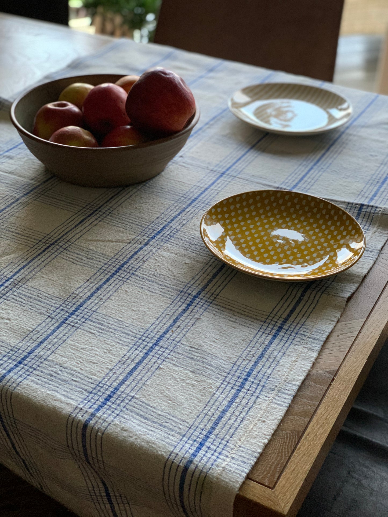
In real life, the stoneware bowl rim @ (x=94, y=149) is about 215 millimeters long.
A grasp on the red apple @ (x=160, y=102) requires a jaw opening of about 81 millimeters.
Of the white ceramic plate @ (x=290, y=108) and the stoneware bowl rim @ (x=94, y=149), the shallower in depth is the stoneware bowl rim.
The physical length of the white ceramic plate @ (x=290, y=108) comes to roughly 184 millimeters.
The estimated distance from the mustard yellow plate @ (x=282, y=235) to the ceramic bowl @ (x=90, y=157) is 241 millimeters.
